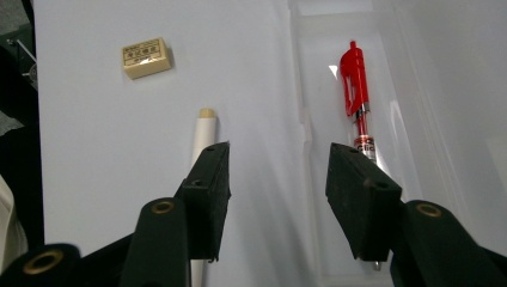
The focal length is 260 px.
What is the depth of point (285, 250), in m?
0.147
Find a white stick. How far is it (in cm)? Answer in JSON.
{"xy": [206, 120], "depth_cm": 16.8}
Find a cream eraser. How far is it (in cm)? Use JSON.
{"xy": [145, 55], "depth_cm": 19.0}
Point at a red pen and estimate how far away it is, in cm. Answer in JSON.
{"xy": [353, 72], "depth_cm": 17.4}
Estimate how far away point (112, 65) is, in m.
0.206
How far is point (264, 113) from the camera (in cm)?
18.0
